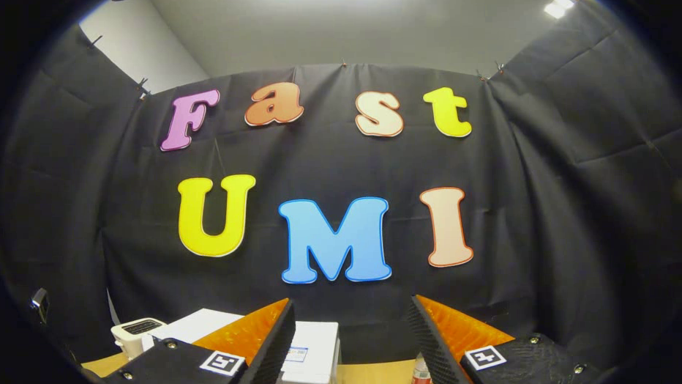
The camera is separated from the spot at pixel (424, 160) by 78.3 cm.
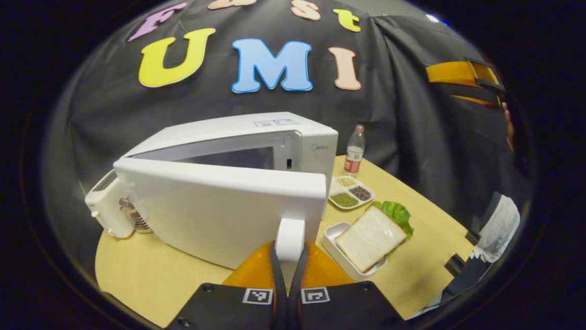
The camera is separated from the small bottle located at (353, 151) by 56.2 cm.
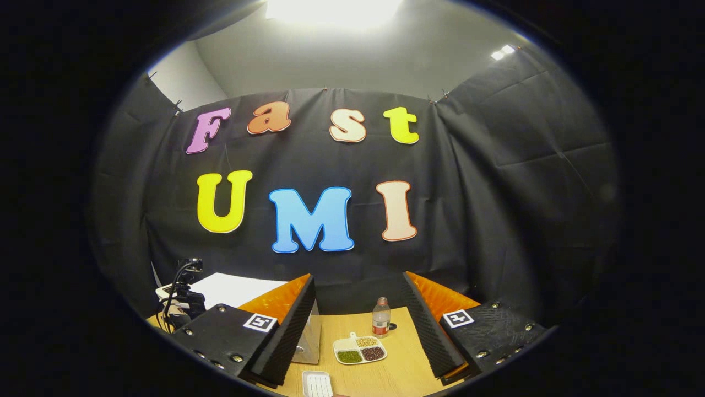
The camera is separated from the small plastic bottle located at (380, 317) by 44.3 cm.
